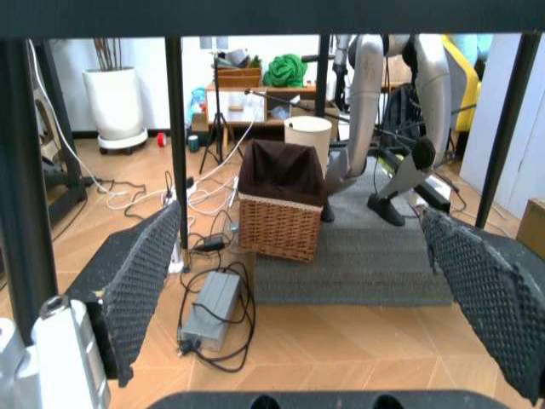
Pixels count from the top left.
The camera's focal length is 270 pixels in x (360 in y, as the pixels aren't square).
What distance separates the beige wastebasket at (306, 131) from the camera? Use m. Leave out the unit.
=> 1.303
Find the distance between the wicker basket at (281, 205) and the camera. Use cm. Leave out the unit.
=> 96.3
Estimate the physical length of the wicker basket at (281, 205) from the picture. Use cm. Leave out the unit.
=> 29.2
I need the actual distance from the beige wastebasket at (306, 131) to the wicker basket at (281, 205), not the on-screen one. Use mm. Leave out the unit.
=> 449
